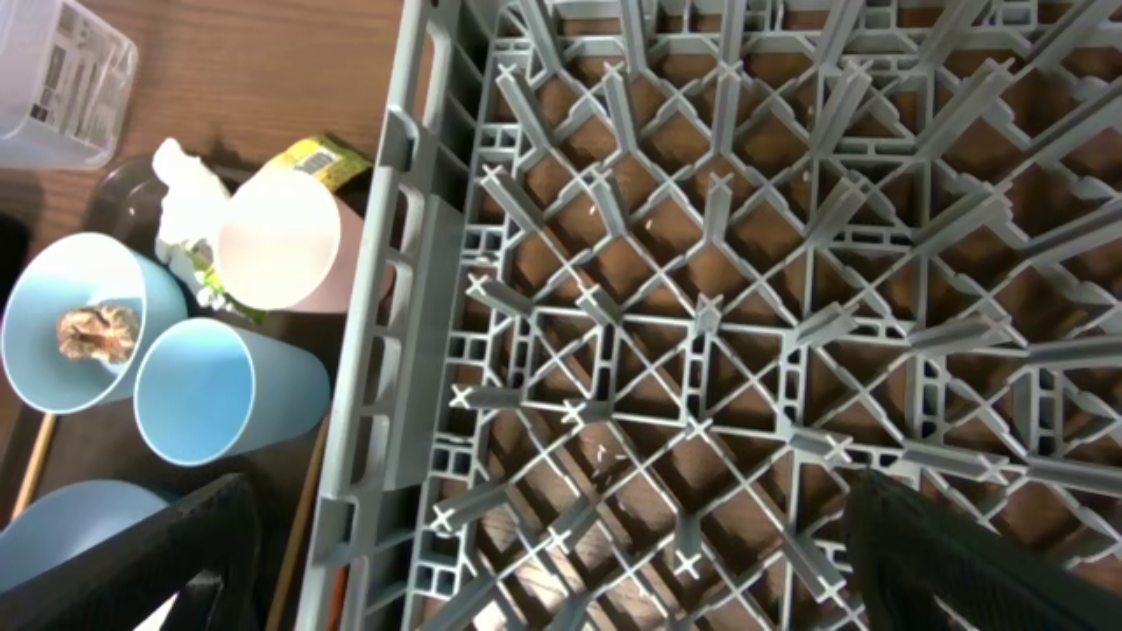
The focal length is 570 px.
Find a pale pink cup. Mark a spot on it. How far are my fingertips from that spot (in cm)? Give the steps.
Where the fingertips would meet: pixel (554, 521), depth ~ 9.5 cm
Pale pink cup: pixel (290, 233), depth ~ 30.1 cm
Forward = object depth - fingertip depth = 30.1 - 9.5 = 20.6 cm
Right of the fingertips ~ -14.0 cm
Down from the fingertips ~ -7.6 cm
Straight-line distance = sqrt(forward**2 + right**2 + down**2) = sqrt(20.6**2 + (-14.0)**2 + (-7.6)**2) = 26.0 cm
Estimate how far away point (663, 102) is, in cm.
34.5
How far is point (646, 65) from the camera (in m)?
0.34
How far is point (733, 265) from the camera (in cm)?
32.1
